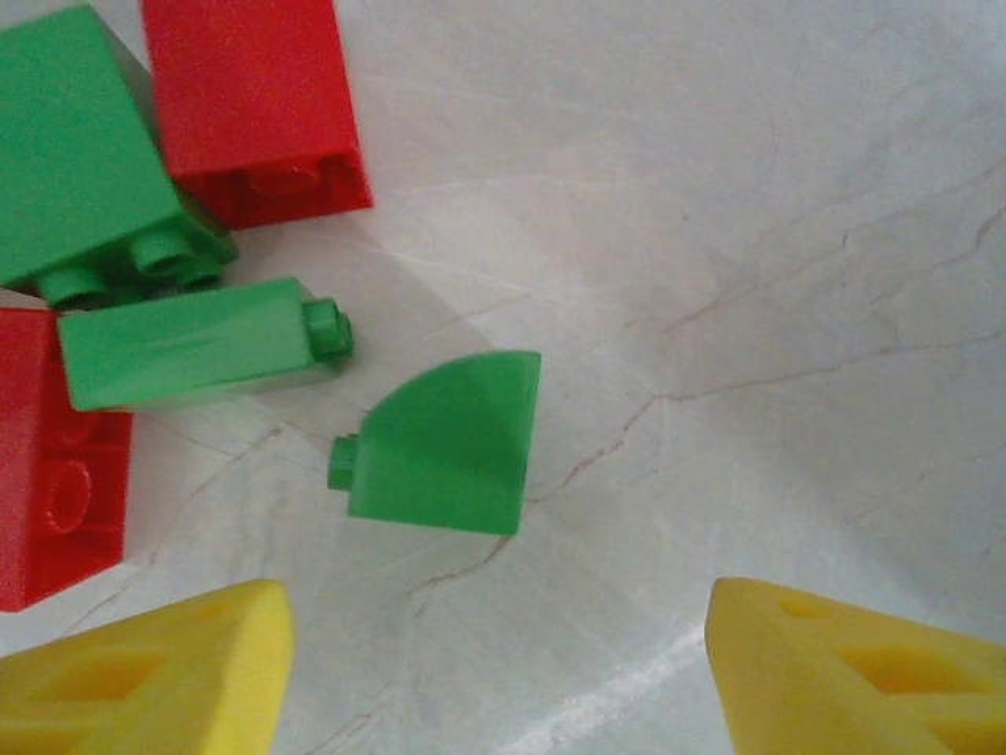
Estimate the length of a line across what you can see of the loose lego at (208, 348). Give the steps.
Actual span ≈ 1.7 cm
Edges: (198, 293), (216, 393)
Apparent span = √((216 − 198)² + (393 − 293)²) = 102 px
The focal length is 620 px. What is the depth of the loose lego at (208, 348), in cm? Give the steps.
Depth = focal length × actual span / apparent span = 620 × 1.7 / 102 = 10.3 cm
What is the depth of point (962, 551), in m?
0.144
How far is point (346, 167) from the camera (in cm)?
11.3
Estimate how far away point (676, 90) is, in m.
0.143
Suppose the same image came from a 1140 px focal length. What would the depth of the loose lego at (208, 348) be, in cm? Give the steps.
Depth = focal length × actual span / apparent span = 1140 × 1.7 / 102 = 19.0 cm
